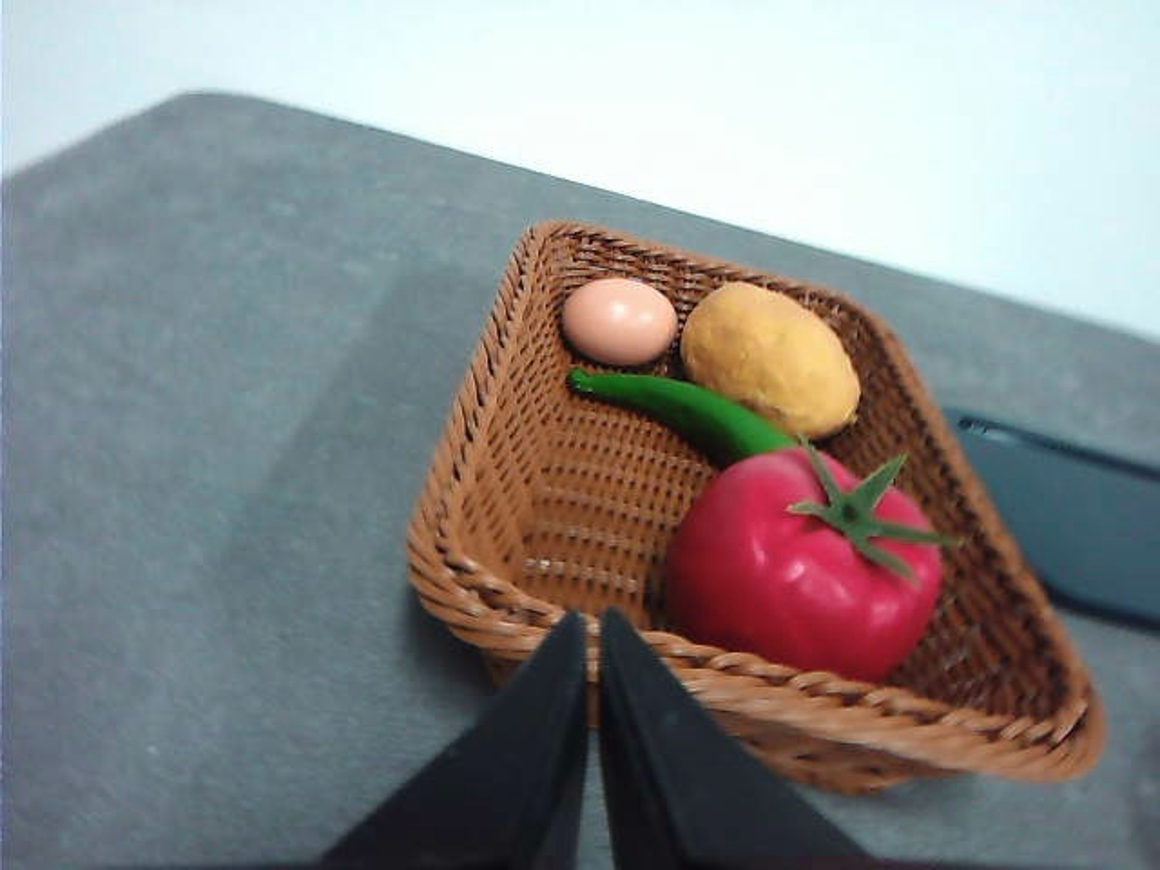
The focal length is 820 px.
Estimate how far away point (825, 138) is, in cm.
68.2
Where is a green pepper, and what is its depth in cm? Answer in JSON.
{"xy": [698, 414], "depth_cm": 36.5}
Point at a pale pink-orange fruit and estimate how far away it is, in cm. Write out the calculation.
Location: (617, 321)
Opposite edges: (562, 322), (676, 322)
Span in pixels = 676 − 562 = 114 px
Actual span ≈ 5.7 cm
Distance = focal length × actual span / span in pixels = 820 × 5.7 / 114 = 41.0 cm
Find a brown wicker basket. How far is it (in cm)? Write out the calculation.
Location: (492, 526)
Opposite edges: (451, 409), (1058, 620)
Span in pixels = √((1058 − 451)² + (620 − 409)²) = 643 px
Actual span ≈ 19.8 cm
Distance = focal length × actual span / span in pixels = 820 × 19.8 / 643 = 25.3 cm
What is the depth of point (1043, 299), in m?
0.765
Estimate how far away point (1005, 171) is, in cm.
69.7
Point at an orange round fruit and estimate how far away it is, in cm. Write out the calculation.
Location: (771, 356)
Opposite edges: (692, 312), (858, 403)
Span in pixels = √((858 − 692)² + (403 − 312)²) = 189 px
Actual span ≈ 9.0 cm
Distance = focal length × actual span / span in pixels = 820 × 9.0 / 189 = 39.0 cm
